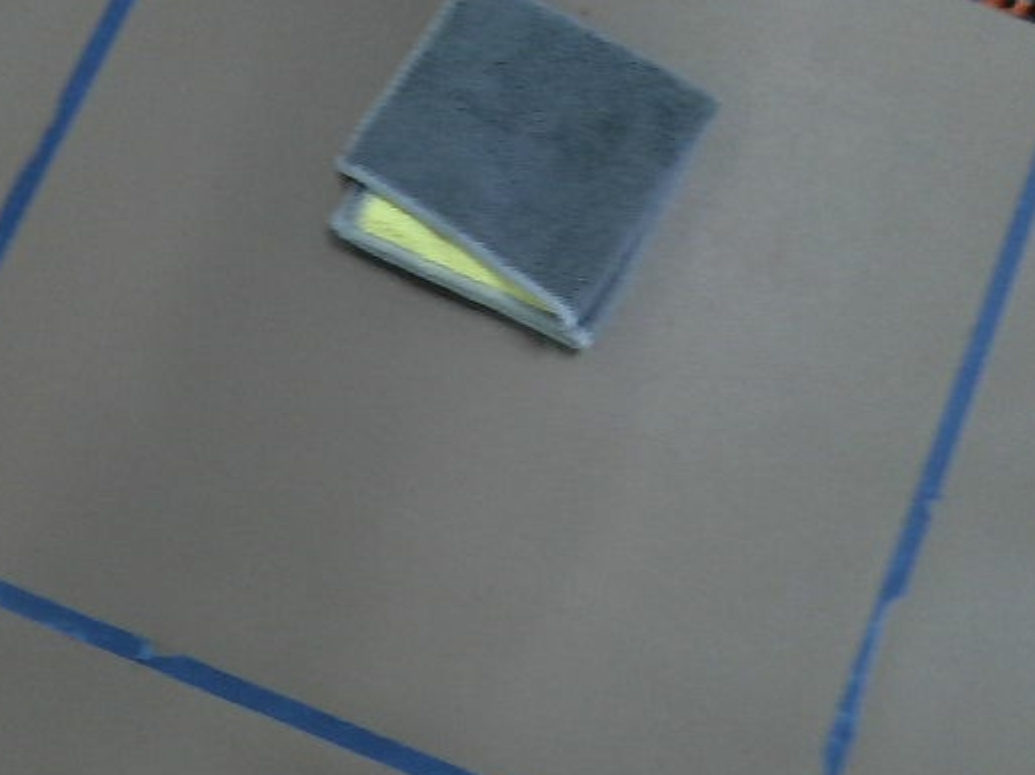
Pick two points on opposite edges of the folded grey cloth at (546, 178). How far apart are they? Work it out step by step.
True size ~ 12.4 cm
Edges: (385, 91), (647, 233)
Apparent size = sqrt((647 - 385)**2 + (233 - 91)**2) = 298 px
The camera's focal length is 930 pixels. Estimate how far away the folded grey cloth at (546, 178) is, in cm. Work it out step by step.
Distance = focal length * true size / apparent size = 930 * 12.4 / 298 = 38.7 cm
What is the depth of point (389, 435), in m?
0.38
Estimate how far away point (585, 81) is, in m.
0.39
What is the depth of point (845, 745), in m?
0.37
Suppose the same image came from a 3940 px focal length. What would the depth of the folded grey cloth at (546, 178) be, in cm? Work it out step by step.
Distance = focal length * true size / apparent size = 3940 * 12.4 / 298 = 163.9 cm
